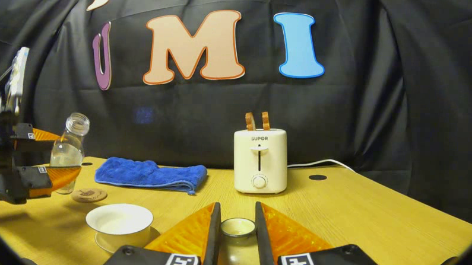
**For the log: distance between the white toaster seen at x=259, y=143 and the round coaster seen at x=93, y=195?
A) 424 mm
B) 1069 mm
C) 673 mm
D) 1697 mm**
A

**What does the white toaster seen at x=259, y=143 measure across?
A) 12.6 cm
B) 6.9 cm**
A

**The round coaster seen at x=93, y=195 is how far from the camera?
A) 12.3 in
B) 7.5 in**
A

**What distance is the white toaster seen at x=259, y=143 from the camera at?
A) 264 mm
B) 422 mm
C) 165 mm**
B

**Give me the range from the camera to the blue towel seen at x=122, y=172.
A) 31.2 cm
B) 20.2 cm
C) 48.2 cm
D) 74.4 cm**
C

